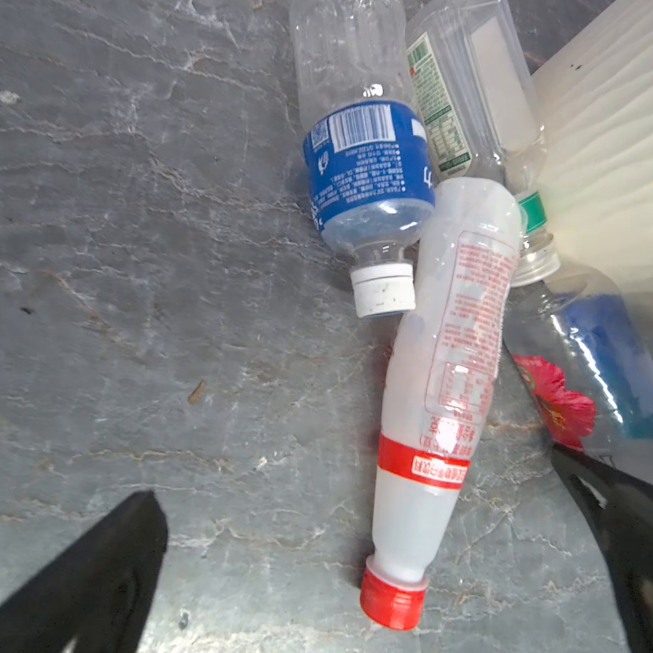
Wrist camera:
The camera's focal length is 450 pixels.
(1) Would the fingertips overshoot the red-capped bottle at pixel (x=438, y=396) if the gripper advanced 4 centimeters?
A. Yes B. No
Solution: B
(2) Quick check: is the bottles at pixel (x=446, y=355) left or right of the hand in the frame?
A. right B. left
Solution: A
(3) Will moving the gripper forward by 6 centimeters undershoot the bottles at pixel (x=446, y=355) at the fingertips?
A. Yes B. No
Solution: A
(4) Hey, can you tell whether the gripper is left or right of the red-capped bottle at pixel (x=438, y=396) in this picture?
A. right B. left
Solution: B
